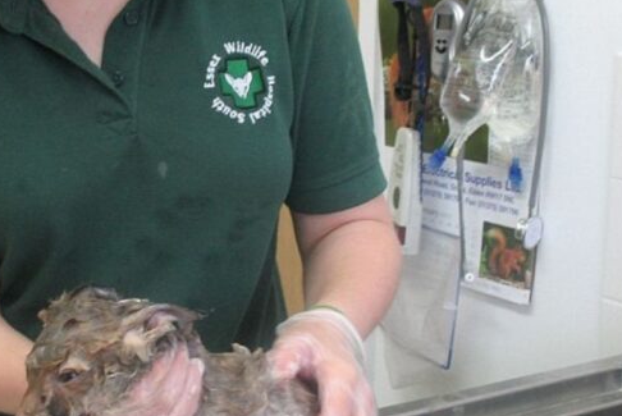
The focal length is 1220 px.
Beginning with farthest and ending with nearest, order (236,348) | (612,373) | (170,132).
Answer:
1. (612,373)
2. (170,132)
3. (236,348)

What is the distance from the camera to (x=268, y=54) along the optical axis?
1.16 m

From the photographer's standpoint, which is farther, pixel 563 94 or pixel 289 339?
pixel 563 94

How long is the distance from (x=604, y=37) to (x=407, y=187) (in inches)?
16.1

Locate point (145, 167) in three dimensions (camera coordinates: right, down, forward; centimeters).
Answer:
(-15, -4, 112)

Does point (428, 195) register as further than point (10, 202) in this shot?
Yes

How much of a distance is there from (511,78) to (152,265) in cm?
79

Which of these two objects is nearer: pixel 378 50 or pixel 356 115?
pixel 356 115

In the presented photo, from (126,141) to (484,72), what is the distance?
809mm

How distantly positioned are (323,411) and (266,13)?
42cm

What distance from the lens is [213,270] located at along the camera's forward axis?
1.18m

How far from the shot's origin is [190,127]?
112 centimetres

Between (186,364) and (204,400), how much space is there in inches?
1.8

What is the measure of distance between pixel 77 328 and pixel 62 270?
321 mm

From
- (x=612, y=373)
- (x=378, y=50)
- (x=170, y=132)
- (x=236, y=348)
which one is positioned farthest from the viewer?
(x=378, y=50)

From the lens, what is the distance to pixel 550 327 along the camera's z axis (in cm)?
180

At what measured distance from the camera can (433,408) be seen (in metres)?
1.24

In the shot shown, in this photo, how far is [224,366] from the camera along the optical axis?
0.91 metres

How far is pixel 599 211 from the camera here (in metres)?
1.71

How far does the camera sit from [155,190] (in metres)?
1.12

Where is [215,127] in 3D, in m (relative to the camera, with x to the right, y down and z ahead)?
(-0.09, -0.08, 1.13)

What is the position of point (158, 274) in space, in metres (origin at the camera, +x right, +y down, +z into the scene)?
(-0.15, 0.06, 1.16)

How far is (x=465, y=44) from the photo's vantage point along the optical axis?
1815 millimetres
